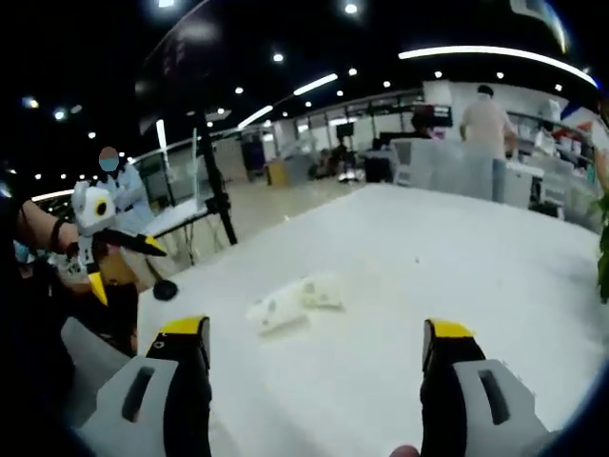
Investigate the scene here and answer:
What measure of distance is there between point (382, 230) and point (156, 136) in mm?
6112

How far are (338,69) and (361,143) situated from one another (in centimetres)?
212.1

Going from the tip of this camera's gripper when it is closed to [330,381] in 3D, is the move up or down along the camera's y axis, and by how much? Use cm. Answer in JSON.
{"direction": "down", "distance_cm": 13.6}

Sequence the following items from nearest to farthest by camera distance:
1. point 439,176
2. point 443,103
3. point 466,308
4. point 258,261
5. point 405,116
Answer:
point 466,308
point 258,261
point 439,176
point 443,103
point 405,116

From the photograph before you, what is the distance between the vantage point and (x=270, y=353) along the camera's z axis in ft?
0.84

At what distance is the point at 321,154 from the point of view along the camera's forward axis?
17.517 feet

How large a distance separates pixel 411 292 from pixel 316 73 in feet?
15.79

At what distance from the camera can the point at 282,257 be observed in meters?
0.52

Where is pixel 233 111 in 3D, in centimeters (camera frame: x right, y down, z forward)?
(-230.9, -339.7, 467.7)

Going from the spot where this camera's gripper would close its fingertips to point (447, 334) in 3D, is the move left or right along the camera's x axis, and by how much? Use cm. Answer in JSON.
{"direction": "right", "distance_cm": 5.3}

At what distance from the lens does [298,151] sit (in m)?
5.28

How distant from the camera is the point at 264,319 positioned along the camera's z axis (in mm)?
270

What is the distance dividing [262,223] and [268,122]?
392.5 centimetres

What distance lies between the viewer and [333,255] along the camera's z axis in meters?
0.49

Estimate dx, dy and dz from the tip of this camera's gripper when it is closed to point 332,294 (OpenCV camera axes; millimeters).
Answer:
(17, 46, 183)

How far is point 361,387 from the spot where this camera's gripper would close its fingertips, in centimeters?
15.7

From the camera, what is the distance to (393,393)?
170mm

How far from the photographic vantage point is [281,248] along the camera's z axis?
56.7 cm

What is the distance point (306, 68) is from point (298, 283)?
454.8cm

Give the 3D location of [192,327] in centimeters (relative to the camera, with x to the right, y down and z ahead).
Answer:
(-6.7, 5.3, 8.6)

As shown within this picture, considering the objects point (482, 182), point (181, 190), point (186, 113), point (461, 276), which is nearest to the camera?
point (461, 276)

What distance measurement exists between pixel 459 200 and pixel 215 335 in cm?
95.3

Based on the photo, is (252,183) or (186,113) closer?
(186,113)

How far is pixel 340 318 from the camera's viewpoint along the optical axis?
30.6 centimetres

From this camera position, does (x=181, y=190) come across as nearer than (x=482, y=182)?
No

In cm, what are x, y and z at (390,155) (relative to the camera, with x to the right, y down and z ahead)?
(164.3, -164.0, 394.9)

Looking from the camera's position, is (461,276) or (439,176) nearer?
(461,276)
